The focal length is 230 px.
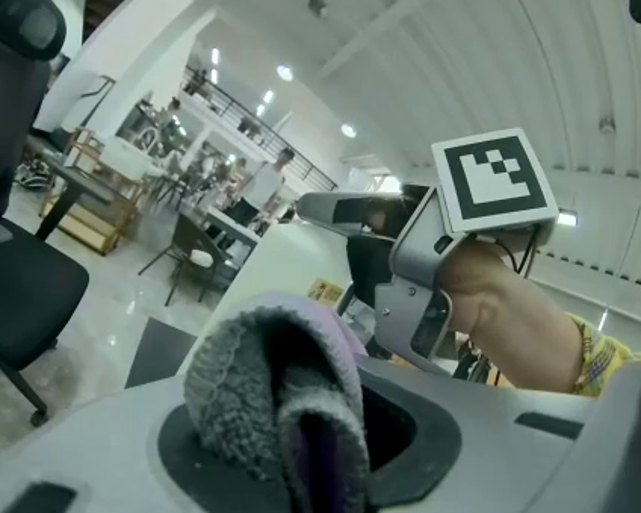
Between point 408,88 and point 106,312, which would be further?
point 408,88

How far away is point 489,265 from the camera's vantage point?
129 mm

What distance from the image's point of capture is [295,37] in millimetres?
1957

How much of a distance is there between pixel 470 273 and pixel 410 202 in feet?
0.200

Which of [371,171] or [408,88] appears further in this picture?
[371,171]

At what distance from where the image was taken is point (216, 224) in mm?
2051

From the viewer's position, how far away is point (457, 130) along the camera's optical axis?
2146mm

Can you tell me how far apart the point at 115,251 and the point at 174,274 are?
2.046ft

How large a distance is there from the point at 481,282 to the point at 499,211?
0.045 meters

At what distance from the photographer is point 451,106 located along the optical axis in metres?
1.896

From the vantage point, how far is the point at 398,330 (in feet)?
0.519

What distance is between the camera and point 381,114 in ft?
8.595

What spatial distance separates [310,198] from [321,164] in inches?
207.36

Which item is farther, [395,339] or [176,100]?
[176,100]

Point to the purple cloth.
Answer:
[259, 389]

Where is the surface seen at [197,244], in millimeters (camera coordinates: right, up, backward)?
(-938, 84, -1599)

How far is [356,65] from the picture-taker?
2.046 m

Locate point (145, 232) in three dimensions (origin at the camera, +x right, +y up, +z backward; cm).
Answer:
(-187.6, 24.0, -205.8)
